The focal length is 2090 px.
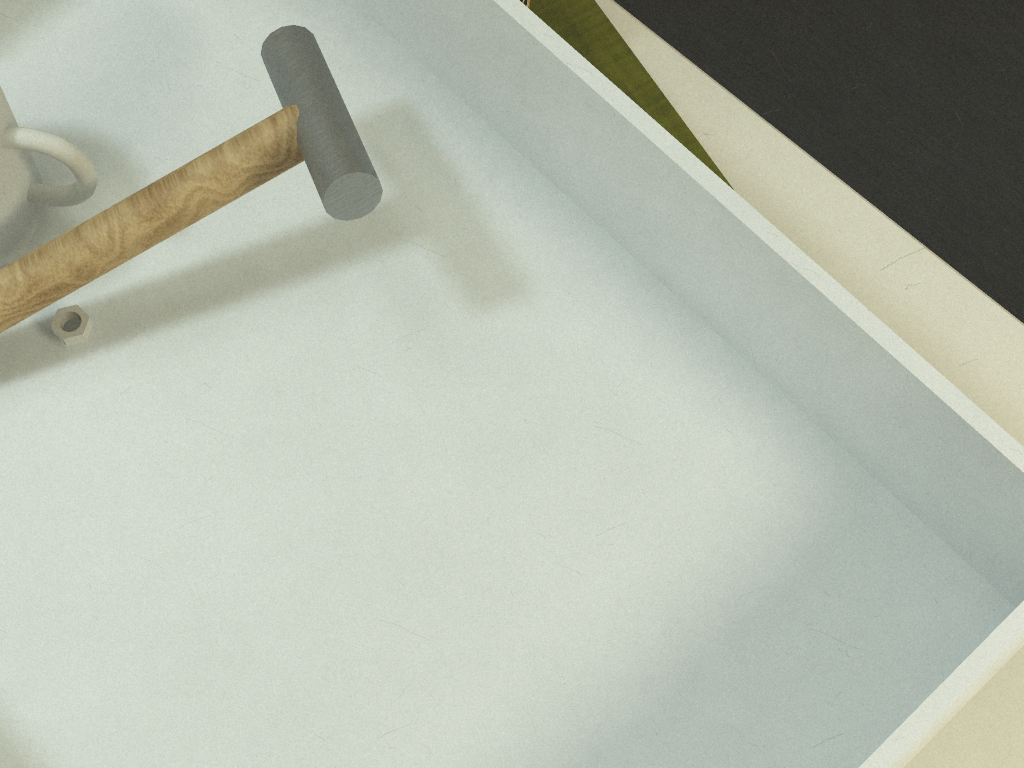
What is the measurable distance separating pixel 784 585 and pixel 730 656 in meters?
0.041

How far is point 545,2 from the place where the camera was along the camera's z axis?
1055 mm

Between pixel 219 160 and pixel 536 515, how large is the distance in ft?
0.701

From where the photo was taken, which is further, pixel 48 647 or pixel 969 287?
pixel 969 287

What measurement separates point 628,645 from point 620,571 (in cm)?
3.4

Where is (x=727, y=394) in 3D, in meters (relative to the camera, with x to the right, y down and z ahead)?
(0.100, 0.005, 0.972)

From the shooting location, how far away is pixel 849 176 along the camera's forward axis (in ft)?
6.580

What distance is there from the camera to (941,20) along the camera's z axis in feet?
6.798

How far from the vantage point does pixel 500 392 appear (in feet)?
3.191

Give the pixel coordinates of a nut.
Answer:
[67, 316]

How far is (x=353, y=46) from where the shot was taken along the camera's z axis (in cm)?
104.5

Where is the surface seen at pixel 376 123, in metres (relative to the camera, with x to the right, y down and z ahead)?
(-0.067, -0.128, 1.028)

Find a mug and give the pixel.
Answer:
(28, 183)

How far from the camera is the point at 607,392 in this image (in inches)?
38.28

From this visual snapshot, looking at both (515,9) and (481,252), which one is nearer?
(515,9)

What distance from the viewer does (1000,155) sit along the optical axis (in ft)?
6.606

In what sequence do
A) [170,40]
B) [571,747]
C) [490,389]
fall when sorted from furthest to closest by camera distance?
[170,40], [490,389], [571,747]

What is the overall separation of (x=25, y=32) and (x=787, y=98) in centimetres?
111.9

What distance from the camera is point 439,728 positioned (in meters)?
0.912
